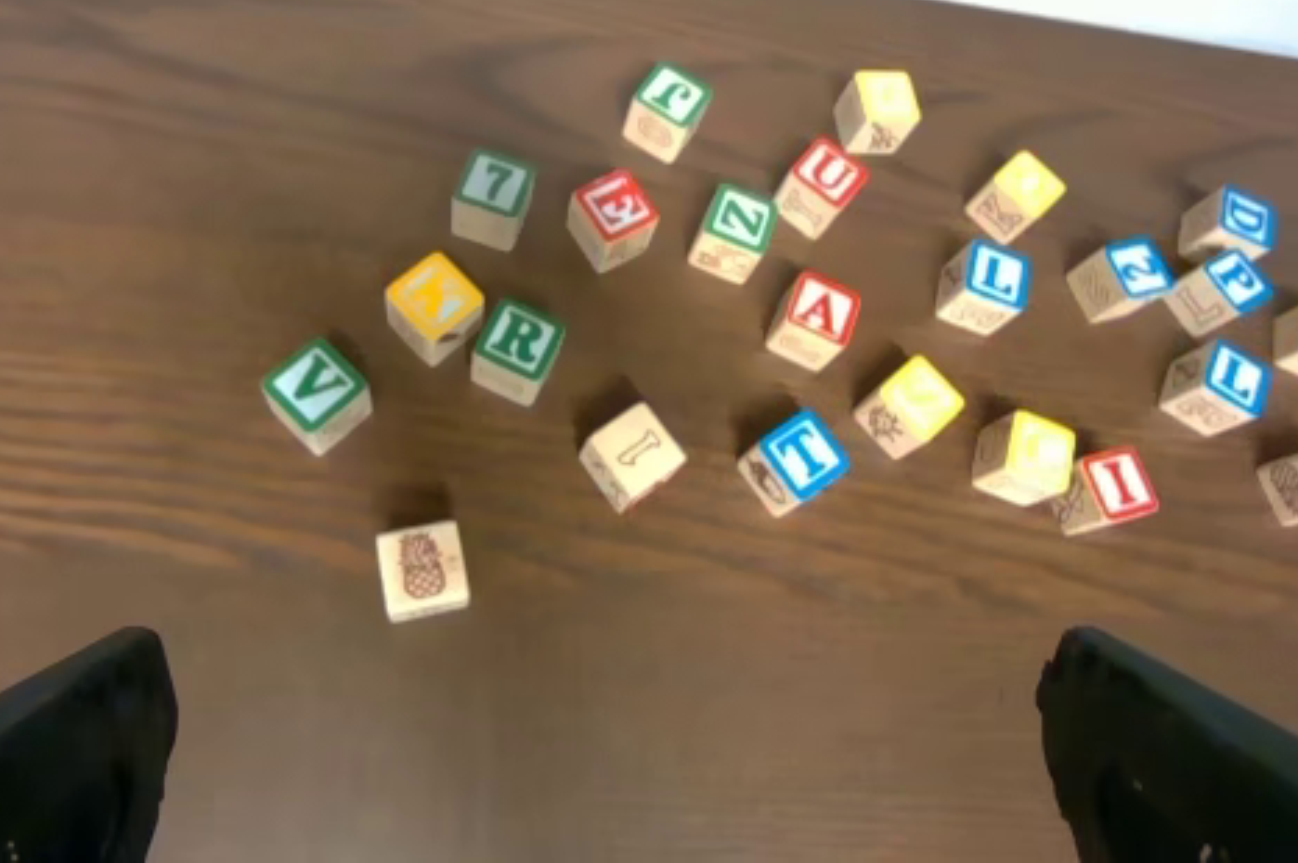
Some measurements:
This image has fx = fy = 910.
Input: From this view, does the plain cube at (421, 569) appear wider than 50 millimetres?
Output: nope
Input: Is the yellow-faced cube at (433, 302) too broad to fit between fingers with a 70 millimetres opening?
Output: nope
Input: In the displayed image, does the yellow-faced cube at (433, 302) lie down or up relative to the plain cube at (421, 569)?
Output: up
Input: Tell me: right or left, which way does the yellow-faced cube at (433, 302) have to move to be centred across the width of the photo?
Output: right
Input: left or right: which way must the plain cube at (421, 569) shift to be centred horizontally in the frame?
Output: right
